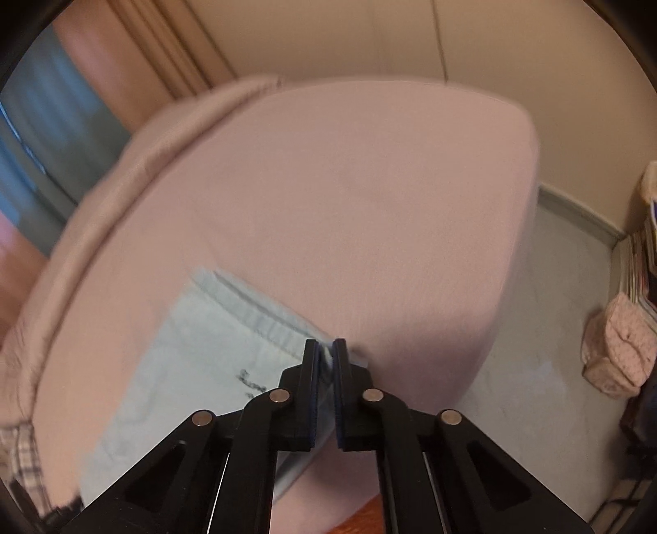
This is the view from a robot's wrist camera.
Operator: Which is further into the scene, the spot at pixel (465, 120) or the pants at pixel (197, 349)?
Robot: The spot at pixel (465, 120)
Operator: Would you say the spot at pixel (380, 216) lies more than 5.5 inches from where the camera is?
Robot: Yes
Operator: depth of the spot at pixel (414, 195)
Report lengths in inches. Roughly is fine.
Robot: Approx. 7 inches
